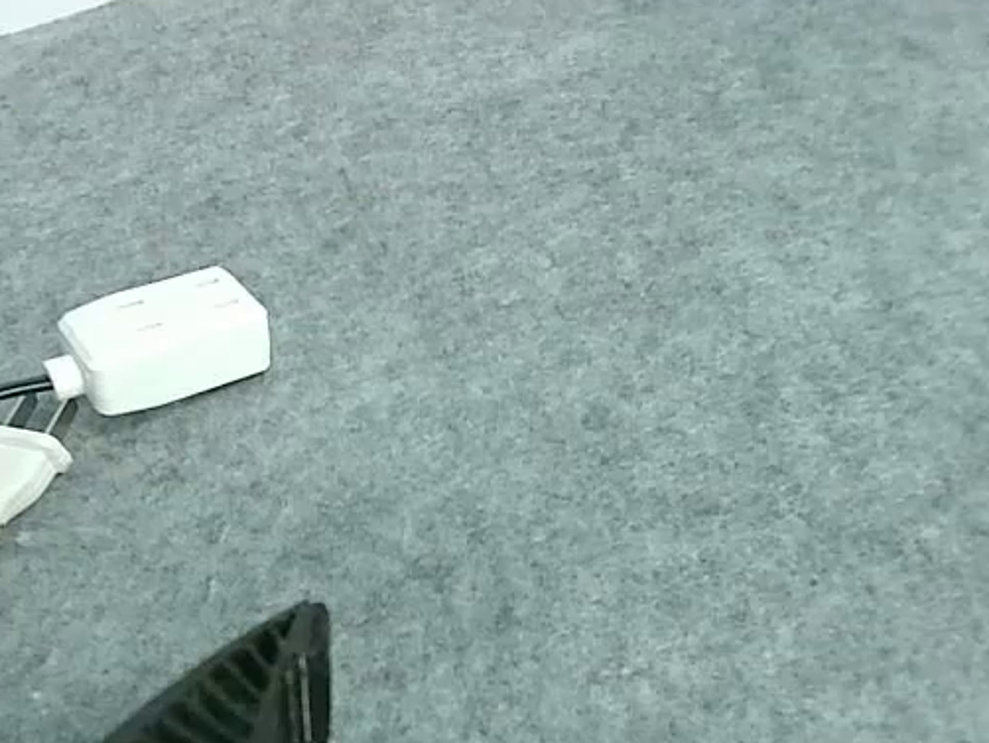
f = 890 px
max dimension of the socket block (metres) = 0.06
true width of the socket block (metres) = 0.03
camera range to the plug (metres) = 0.22
